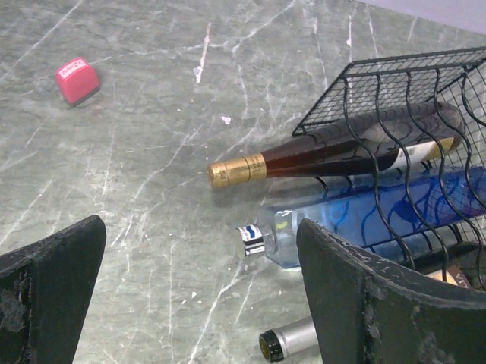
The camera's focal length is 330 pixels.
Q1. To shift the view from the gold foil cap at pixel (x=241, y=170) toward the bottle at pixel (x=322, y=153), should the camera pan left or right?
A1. Right

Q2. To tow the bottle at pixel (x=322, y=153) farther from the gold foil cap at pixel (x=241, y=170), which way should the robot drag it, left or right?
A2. Right

